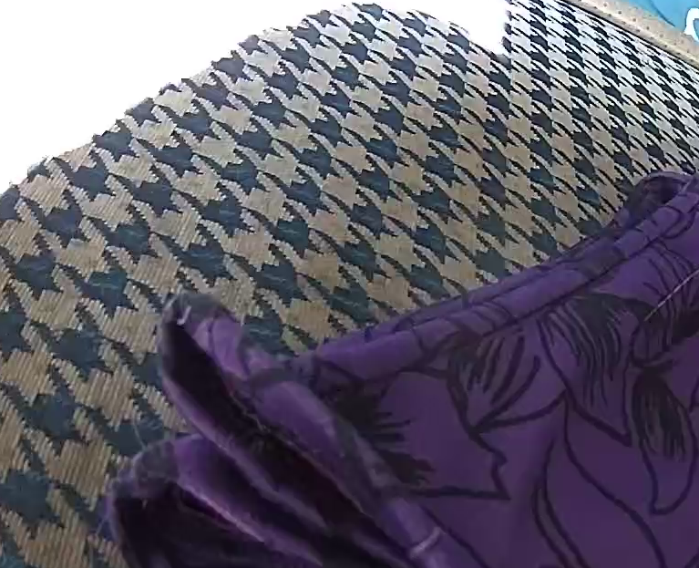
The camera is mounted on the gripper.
**Along the viewing direction, how far away is the point at (526, 390)? Reply in plain English.**
From the viewpoint of this photo, the point at (526, 390) is 0.207 m away.

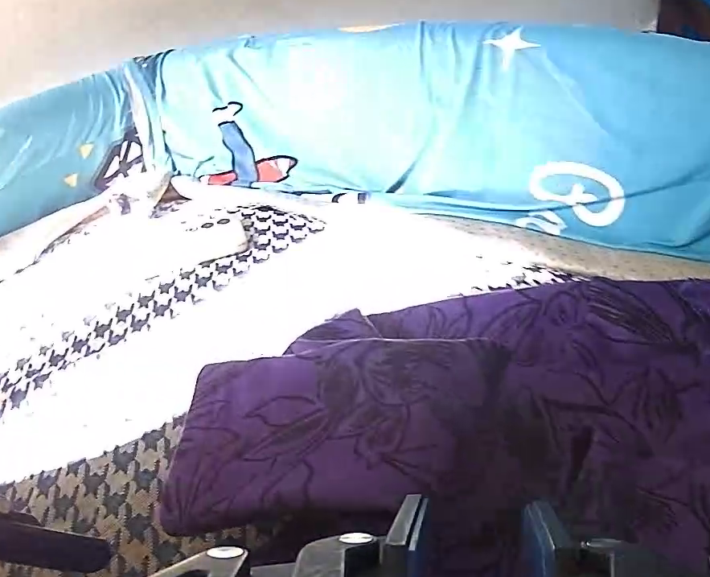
**Along the viewing direction, how far away is the point at (477, 323)? Reply in plain English.**
From the viewpoint of this photo, the point at (477, 323) is 0.333 m away.

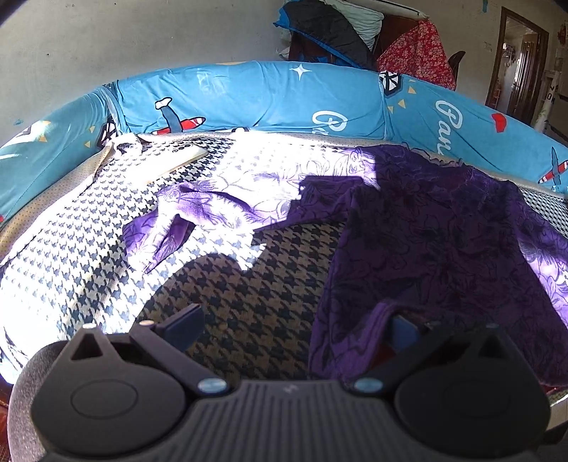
**Along the viewing direction, how far away is the point at (398, 149)? Reply in plain English.**
From the viewpoint of this photo, the point at (398, 149) is 0.487 m away.

